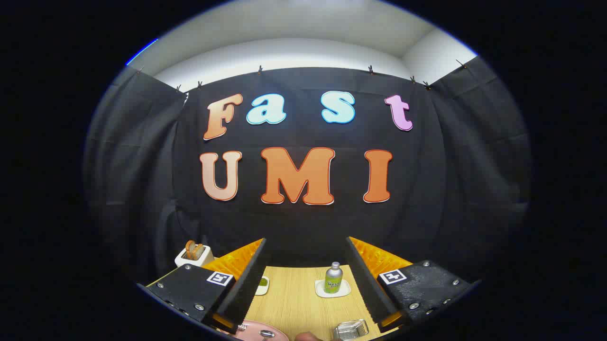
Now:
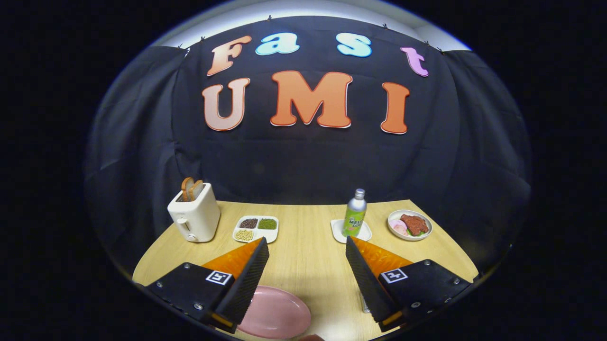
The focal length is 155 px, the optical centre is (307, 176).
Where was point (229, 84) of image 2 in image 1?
[223, 155]
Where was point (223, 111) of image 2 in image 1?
[219, 181]
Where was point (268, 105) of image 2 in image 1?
[258, 182]
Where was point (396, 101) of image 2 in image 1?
[379, 169]
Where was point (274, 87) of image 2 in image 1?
[263, 164]
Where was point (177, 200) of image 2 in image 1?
[182, 256]
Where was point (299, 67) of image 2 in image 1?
[287, 141]
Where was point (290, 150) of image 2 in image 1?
[280, 222]
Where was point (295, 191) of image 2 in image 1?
[285, 257]
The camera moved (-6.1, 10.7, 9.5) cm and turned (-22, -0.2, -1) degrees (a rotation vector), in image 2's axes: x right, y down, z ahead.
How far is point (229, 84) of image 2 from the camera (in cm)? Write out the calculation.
Match in image 1: (223, 155)
Lens distortion: too large to triangulate
Estimated depth: about 56.7 cm
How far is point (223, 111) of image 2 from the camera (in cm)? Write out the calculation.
Match in image 1: (219, 181)
Lens distortion: too large to triangulate
Estimated depth: about 63.3 cm
